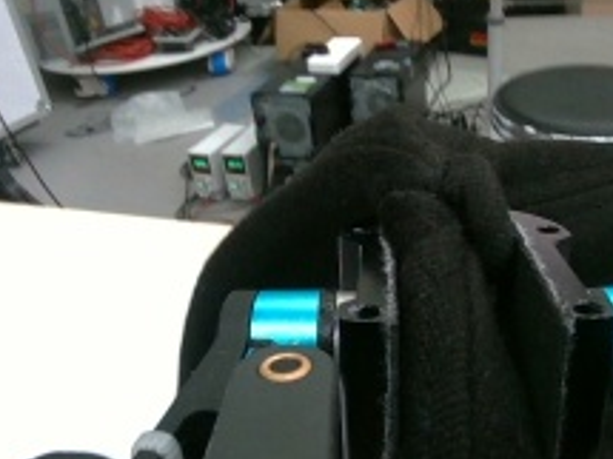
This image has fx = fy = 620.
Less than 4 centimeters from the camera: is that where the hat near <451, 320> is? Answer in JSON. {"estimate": false}
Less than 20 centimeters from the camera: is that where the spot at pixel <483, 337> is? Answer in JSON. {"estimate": true}
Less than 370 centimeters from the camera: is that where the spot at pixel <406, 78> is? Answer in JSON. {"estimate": true}
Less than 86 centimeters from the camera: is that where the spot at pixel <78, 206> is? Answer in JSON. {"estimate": false}
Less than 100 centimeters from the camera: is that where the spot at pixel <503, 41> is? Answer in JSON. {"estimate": false}
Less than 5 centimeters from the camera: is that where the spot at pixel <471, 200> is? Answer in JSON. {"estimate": false}
